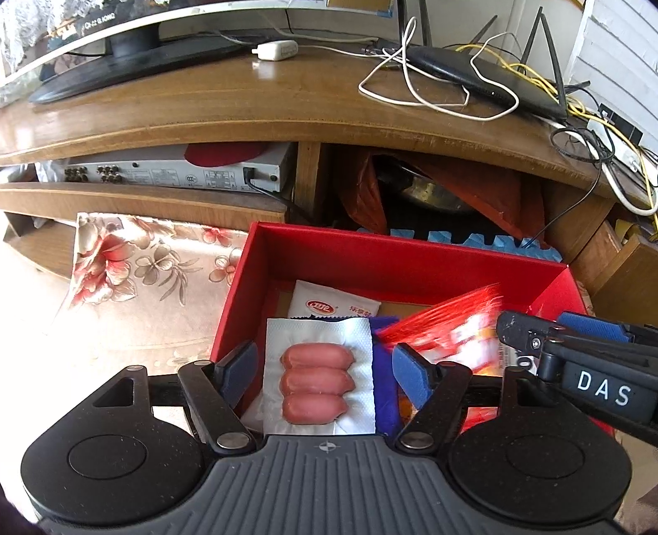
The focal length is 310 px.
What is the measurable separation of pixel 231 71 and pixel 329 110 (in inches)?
6.75

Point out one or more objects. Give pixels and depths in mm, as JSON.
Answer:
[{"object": "wooden TV stand", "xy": [261, 104], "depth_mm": 232}, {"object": "blue pack", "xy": [384, 396], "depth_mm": 177}, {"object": "red box", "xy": [395, 262], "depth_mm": 241}, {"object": "red Trolli gummy bag", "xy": [449, 329], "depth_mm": 187}, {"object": "silver receiver", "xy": [174, 172], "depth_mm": 290}, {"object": "white sachet", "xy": [332, 306], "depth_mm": 245}]

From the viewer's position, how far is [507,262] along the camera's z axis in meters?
0.229

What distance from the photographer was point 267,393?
17.3cm

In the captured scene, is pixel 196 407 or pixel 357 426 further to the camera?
pixel 357 426

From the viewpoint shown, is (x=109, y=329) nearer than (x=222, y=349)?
No

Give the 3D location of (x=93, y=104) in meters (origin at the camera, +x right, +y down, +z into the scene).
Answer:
(-0.288, -0.204, 0.262)

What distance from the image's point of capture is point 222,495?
4.2cm

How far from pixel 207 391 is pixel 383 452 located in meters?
0.052

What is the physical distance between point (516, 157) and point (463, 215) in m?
0.155

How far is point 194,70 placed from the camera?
0.313 meters

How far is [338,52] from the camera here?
0.392m

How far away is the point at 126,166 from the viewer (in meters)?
0.293

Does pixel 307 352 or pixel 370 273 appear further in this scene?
pixel 370 273

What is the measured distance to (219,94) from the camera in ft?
0.816

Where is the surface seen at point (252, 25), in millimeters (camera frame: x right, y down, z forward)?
(-152, -487, 472)

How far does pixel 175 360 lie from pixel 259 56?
1.221ft

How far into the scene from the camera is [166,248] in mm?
288
